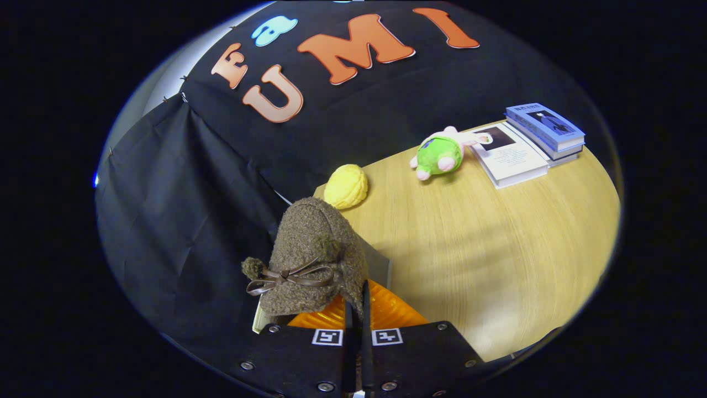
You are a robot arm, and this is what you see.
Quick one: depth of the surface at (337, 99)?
605 mm, roughly.
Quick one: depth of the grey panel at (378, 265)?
339 mm, roughly.
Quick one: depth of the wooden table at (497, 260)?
255 mm, roughly.
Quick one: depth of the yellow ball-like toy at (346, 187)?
574 mm, roughly.
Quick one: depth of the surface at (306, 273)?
111 mm, roughly.
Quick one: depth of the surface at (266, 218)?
1007 mm, roughly.
